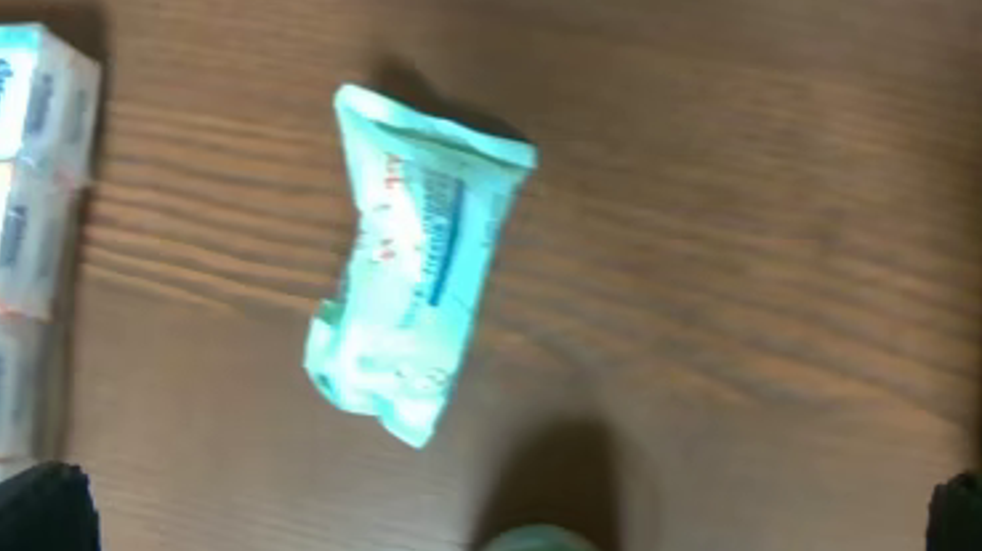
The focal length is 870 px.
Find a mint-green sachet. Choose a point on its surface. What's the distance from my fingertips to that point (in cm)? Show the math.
Where the fingertips would meet: pixel (496, 515), depth ≈ 9.5 cm
Mint-green sachet: pixel (437, 171), depth ≈ 32.4 cm
Forward = object depth - fingertip depth = 32.4 - 9.5 = 22.9 cm
Right of the fingertips ≈ -2.4 cm
Down from the fingertips ≈ -4.8 cm
Total distance = √(forward² + right² + down²) = √(22.9² + (-2.4)² + (-4.8)²) = 23.5 cm
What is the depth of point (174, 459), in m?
0.347
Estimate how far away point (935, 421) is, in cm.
34.6
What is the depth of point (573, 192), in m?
0.365
